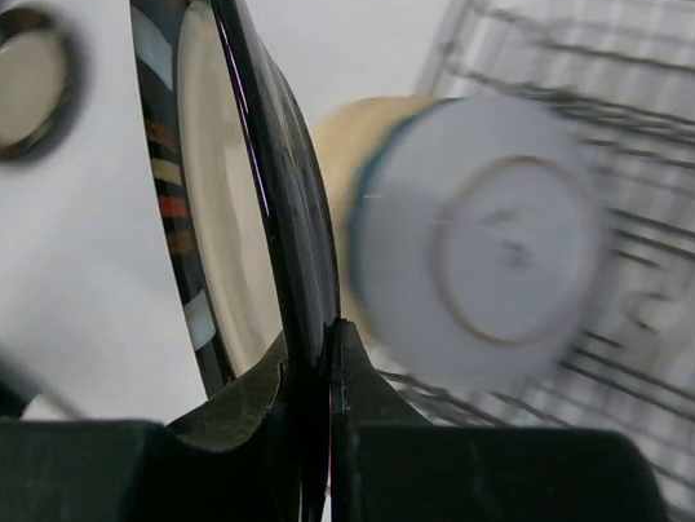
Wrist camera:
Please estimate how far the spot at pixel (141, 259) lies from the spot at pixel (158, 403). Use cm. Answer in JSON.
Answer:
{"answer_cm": 16.6}
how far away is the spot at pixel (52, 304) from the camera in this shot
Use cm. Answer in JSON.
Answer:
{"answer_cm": 62.9}
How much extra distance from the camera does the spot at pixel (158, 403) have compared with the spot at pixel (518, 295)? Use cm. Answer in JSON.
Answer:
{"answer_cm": 20.9}
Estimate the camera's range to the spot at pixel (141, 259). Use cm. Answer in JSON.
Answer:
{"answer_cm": 58.4}
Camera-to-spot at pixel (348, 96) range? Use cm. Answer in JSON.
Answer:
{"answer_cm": 51.4}
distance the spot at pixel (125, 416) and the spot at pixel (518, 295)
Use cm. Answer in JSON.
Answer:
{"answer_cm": 45.9}
